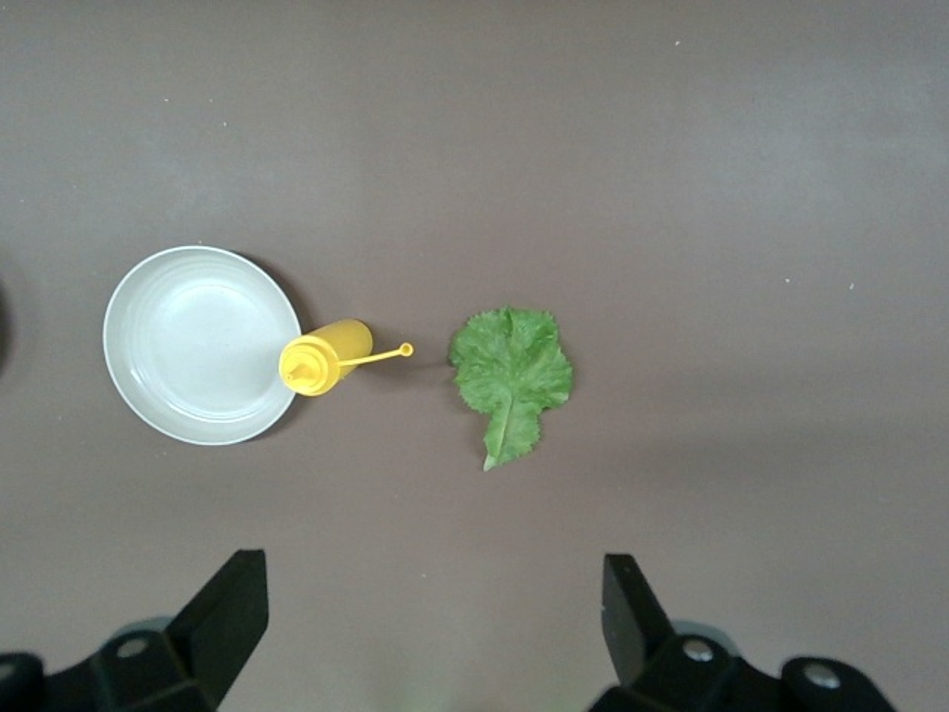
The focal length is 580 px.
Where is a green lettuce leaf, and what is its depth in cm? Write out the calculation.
Pixel: (515, 371)
Opposite edges: (492, 312), (536, 443)
Size in the image = √((536 − 492)² + (443 − 312)²) = 138 px
Real size ≈ 14.1 cm
Depth = focal length × real size ÷ size in the image = 580 × 14.1 ÷ 138 = 59.3 cm
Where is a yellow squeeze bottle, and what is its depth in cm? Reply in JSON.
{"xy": [321, 356], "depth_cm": 42.7}
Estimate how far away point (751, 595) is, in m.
0.627
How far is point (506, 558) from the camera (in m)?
0.623
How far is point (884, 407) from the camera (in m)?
0.588
